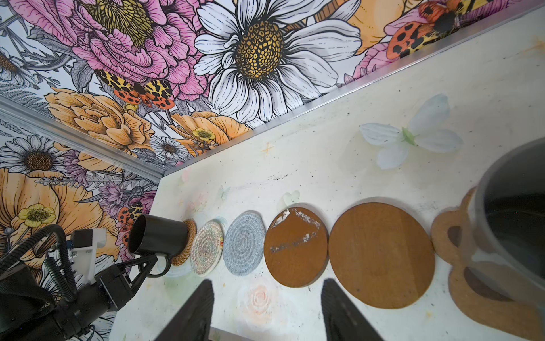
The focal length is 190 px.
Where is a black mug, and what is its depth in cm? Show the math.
Location: (157, 236)
Edges: (128, 241), (180, 252)
Apparent size = sqrt((180 - 128)^2 + (252 - 241)^2) = 53 px
Physical size: about 11.6 cm
Depth = focal length * physical size / apparent size = 190 * 11.6 / 53 = 41.6 cm
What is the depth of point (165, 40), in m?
0.336
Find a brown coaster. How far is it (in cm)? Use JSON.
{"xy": [294, 246], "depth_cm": 28.7}
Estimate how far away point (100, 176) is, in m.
0.650
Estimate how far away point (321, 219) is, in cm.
28.9
